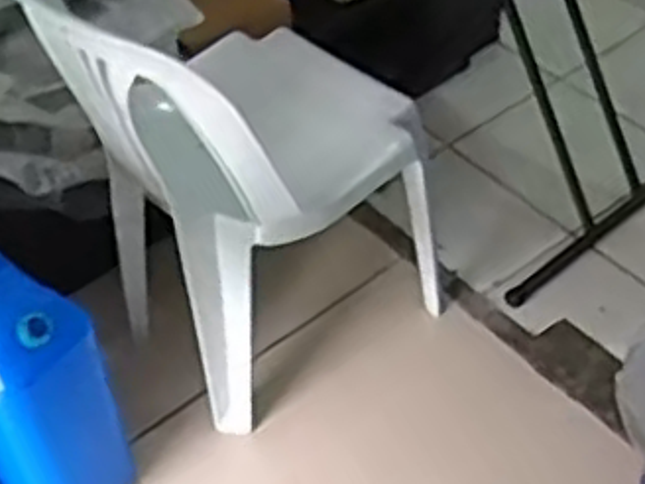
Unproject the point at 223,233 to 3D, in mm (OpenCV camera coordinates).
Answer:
(-123, -11, 1360)

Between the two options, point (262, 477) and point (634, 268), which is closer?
point (262, 477)

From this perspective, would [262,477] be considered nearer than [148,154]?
No

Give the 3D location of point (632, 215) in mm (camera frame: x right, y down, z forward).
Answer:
(478, -43, 1759)

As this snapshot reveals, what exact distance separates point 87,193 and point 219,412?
35.6 centimetres

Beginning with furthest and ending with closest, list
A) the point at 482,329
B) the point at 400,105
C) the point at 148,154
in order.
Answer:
the point at 482,329
the point at 400,105
the point at 148,154

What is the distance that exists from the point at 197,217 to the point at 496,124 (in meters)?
0.721

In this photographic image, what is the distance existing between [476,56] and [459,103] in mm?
132

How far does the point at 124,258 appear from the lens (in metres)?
1.525

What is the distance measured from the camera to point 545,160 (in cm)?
182.0

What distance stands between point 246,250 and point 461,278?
0.467 metres

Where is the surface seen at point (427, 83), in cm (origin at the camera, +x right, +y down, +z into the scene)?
(19.6, -29.8, 208.8)

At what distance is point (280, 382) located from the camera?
158.0cm

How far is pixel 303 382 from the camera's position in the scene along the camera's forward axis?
5.214 feet

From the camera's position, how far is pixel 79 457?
4.513ft

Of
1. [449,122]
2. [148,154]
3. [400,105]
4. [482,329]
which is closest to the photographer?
[148,154]

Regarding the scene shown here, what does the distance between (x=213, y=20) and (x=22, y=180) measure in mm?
417

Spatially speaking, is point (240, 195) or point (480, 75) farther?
point (480, 75)

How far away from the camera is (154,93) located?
3.777 ft

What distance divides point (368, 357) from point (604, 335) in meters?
0.338

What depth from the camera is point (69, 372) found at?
1299mm

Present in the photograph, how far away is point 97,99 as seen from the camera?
1215 mm

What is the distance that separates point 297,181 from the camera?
4.454 ft
